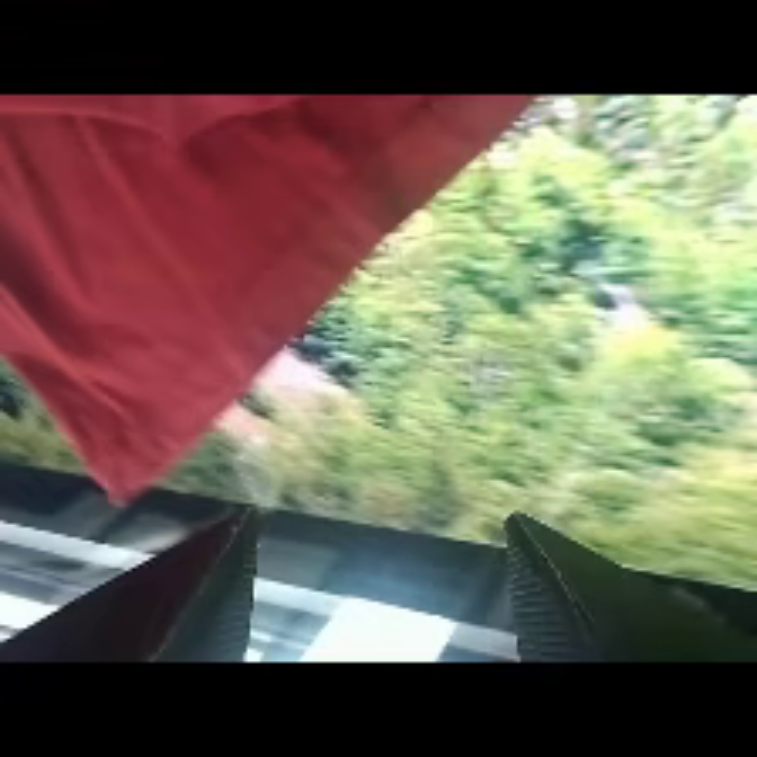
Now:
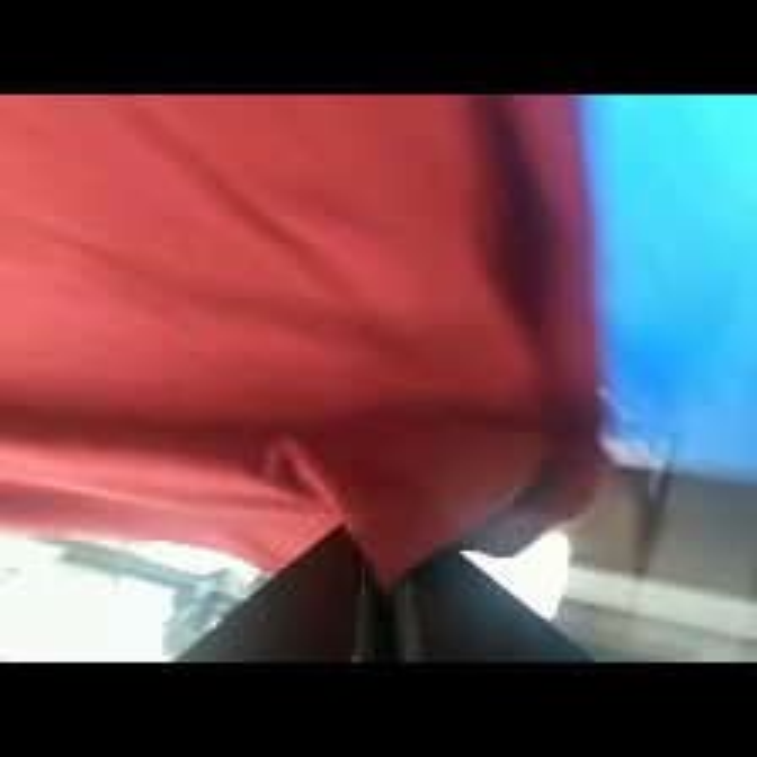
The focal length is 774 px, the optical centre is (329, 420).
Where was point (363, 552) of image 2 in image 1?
on the gripper
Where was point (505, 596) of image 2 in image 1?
on the gripper
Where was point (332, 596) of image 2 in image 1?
on the gripper
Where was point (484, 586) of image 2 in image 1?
on the gripper
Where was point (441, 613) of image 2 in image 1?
on the gripper
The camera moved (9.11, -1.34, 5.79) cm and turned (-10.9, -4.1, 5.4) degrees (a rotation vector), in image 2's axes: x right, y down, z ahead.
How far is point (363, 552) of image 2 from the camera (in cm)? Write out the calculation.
In image 1: it moves with the camera, so can't triangulate
Estimated depth ≈ 14.3 cm
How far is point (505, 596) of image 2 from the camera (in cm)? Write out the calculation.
In image 1: it moves with the camera, so can't triangulate
Estimated depth ≈ 12.1 cm
